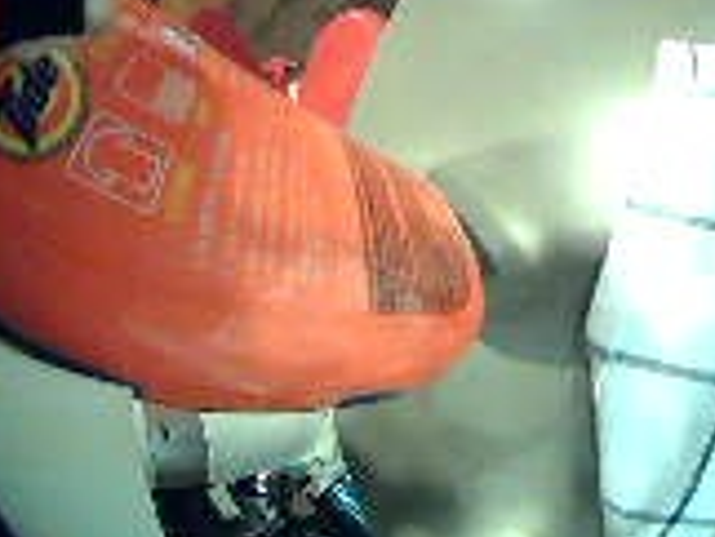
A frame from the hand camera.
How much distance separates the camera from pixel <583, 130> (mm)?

114

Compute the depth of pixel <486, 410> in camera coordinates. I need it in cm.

15

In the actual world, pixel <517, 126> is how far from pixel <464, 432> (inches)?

6

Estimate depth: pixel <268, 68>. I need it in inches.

44

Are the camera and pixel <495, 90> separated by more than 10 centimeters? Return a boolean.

true

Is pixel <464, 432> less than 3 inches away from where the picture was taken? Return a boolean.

false

